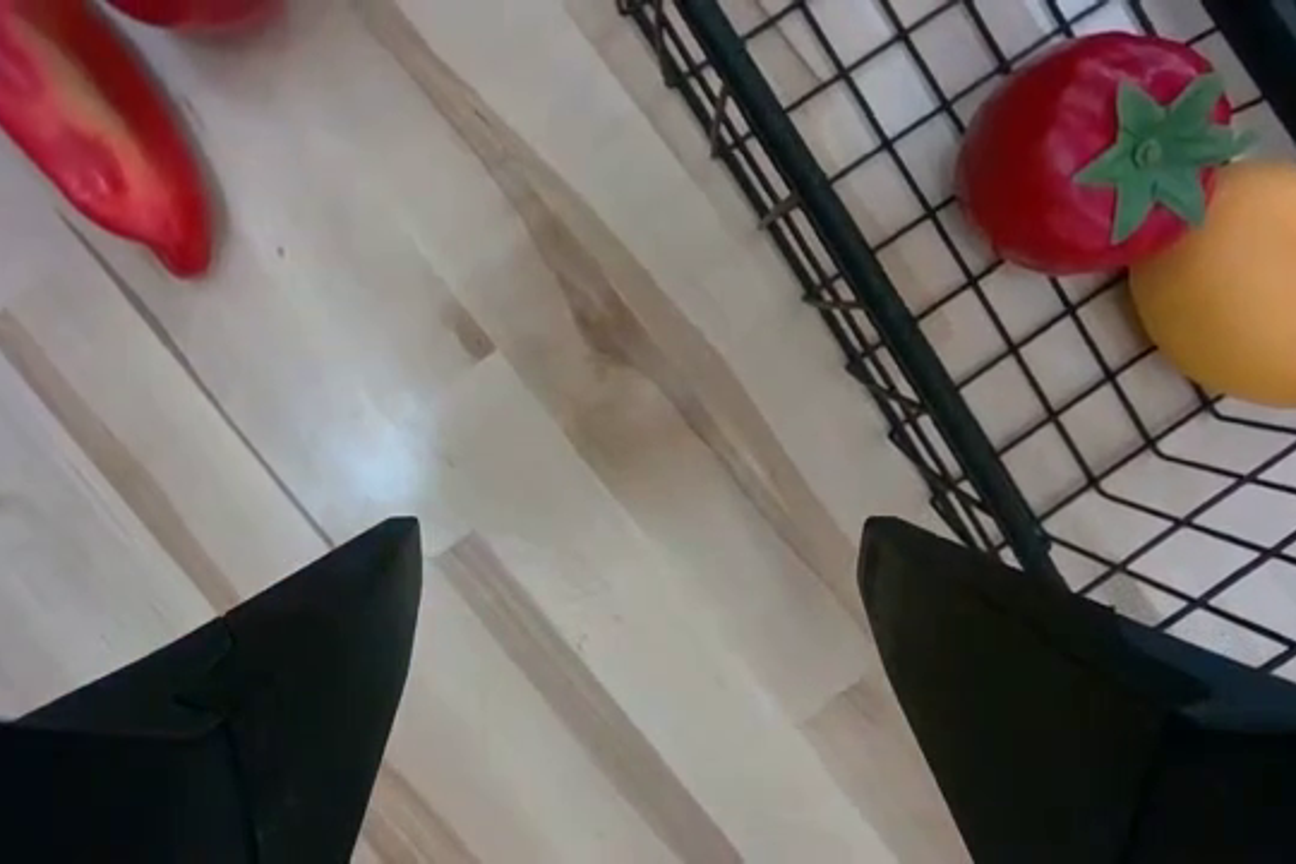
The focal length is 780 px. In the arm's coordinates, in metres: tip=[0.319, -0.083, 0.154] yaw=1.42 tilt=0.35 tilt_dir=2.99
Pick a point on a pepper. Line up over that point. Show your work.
Pepper: pixel (44, 61)
Spot straight below the gripper: (614, 472)
Gap right in the image ≈ -0.167 m
Gap up in the image ≈ 0.121 m
Image right, in the arm's axes = (cos(yaw), sin(yaw)) = (cos(1.42), sin(1.42)) = (0.150, 0.989)
Image up, in the arm's axes = (-sin(yaw), cos(yaw)) = (-0.989, 0.150)
Move = gap right × image right + gap up × image up = -0.167 × (0.150, 0.989) + 0.121 × (-0.989, 0.150) = (-0.145, -0.147) m
New position = tip + move = (0.319, -0.083) + (-0.145, -0.147) = (0.174, -0.230) m
Distance to move = √((-0.145)² + (-0.147)²) = 0.206 m
Lined up to begin with (within 0.02 m)? 0.206 ≥ 0.02, so no
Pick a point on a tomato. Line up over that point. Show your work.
Tomato: pixel (1100, 142)
Spot straight below the gripper: (614, 472)
Gap right in the image ≈ 0.129 m
Gap up in the image ≈ 0.095 m
Image right, in the arm's axes = (cos(yaw), sin(yaw)) = (cos(1.42), sin(1.42)) = (0.150, 0.989)
Image up, in the arm's axes = (-sin(yaw), cos(yaw)) = (-0.989, 0.150)
Move = gap right × image right + gap up × image up = 0.129 × (0.150, 0.989) + 0.095 × (-0.989, 0.150) = (-0.075, 0.142) m
New position = tip + move = (0.319, -0.083) + (-0.075, 0.142) = (0.244, 0.059) m
Distance to move = √((-0.075)² + 0.142²) = 0.161 m
Lined up to begin with (within 0.02 m)? 0.161 ≥ 0.02, so no
